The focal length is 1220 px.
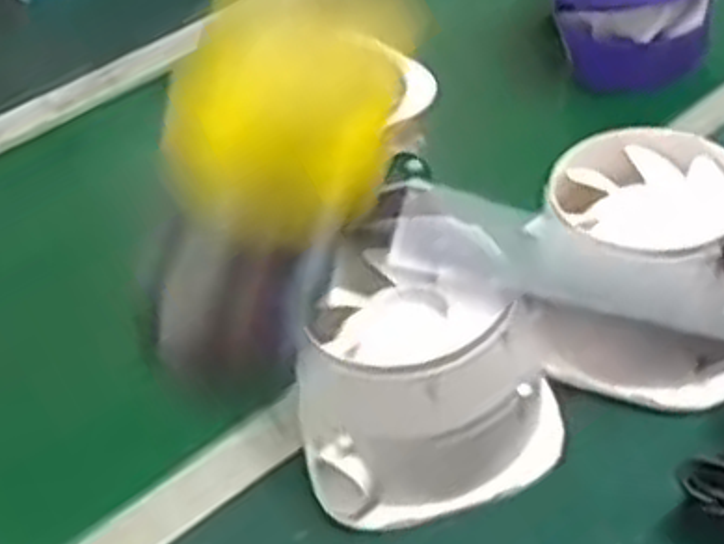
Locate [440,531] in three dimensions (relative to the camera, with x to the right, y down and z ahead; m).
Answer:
(0.041, 0.130, 0.637)

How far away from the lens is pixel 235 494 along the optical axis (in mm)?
683

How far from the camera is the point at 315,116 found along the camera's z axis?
190mm

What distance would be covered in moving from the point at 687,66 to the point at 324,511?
1.589 ft

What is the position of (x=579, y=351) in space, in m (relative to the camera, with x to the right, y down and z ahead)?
(0.123, 0.044, 0.685)

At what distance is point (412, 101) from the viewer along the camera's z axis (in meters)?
0.782

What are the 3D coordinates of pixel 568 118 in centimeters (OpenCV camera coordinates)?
(21.1, -15.7, 122.7)

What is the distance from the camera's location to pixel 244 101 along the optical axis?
0.186 m

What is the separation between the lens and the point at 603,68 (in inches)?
36.50

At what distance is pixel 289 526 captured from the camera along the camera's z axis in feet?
2.148

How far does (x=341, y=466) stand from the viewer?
24.77 inches

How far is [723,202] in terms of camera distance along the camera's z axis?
67.2cm

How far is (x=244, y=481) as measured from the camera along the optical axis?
2.270ft
